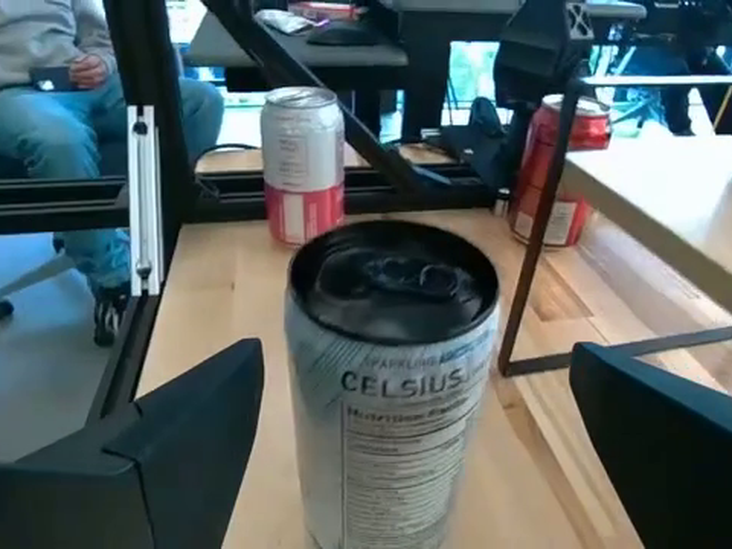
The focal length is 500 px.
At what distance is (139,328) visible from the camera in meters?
0.339

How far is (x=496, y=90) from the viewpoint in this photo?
48.7 centimetres

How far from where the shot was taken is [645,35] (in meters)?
1.948

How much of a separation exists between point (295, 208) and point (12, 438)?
1.231 metres

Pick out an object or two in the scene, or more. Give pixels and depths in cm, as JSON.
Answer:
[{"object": "can", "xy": [394, 380], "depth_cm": 11.9}, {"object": "seated person", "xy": [38, 92], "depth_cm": 130.7}]

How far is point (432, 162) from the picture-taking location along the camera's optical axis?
594 mm

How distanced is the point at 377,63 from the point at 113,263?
3.289 ft

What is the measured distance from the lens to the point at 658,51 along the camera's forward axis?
6.533 feet

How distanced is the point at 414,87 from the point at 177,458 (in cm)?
84.8

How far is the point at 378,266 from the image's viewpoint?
135 mm

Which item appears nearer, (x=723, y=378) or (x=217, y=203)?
(x=723, y=378)

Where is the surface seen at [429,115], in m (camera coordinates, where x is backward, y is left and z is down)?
(-0.867, -0.112, -0.281)

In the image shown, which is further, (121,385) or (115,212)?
(115,212)

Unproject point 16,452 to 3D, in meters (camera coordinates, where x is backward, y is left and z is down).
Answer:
(-1.186, 0.827, 0.420)

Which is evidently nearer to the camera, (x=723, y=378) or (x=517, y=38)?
(x=723, y=378)

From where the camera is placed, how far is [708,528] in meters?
0.068

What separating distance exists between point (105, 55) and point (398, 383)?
1718mm

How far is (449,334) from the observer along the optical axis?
0.386 ft
